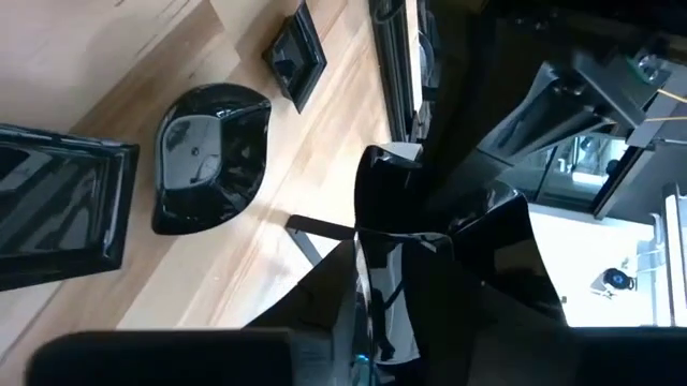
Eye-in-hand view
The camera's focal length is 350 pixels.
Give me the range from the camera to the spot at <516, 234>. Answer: I'd estimate 15.5 centimetres.
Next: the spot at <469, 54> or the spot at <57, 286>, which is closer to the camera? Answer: The spot at <469, 54> is closer.
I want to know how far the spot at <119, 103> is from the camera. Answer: The spot at <119, 103> sits about 16.7 centimetres away.
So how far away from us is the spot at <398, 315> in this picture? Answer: Close to 12.2 centimetres.
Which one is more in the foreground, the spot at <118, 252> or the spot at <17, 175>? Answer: The spot at <17, 175> sits closer.
